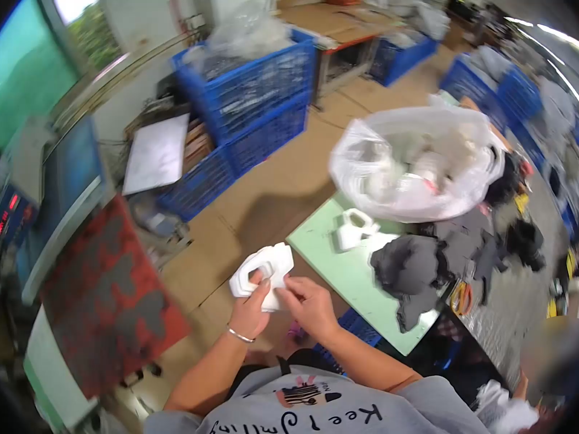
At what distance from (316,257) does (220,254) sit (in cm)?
92.2

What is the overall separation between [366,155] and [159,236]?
4.148 ft

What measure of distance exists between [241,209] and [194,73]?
2.976 ft

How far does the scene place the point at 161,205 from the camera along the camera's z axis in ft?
3.654

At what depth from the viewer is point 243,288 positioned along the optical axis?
364mm

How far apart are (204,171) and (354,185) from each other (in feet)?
2.980

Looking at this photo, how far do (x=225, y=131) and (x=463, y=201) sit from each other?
3.616ft

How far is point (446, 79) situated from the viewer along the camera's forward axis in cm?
186.1

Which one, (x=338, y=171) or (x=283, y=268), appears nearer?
(x=283, y=268)

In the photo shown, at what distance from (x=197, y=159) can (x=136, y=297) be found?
794 millimetres

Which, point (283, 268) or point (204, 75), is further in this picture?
point (204, 75)

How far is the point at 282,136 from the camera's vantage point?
1.488 m

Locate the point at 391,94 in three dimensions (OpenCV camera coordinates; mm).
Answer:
(1106, -1320, 1949)

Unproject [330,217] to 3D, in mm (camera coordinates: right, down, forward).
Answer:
(119, 1, 637)

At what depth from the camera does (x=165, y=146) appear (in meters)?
1.011

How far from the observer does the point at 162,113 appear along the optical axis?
3.362 ft

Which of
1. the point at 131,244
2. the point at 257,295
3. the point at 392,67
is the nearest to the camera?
the point at 257,295

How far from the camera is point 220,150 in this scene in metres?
1.167

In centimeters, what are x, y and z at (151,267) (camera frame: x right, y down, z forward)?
(-37.0, 14.0, 50.4)

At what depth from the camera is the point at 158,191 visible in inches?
40.46

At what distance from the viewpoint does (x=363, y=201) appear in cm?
60.2

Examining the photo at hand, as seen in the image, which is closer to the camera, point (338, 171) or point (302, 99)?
point (338, 171)

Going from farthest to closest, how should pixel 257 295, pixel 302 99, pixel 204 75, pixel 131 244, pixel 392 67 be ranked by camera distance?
pixel 392 67
pixel 302 99
pixel 204 75
pixel 131 244
pixel 257 295
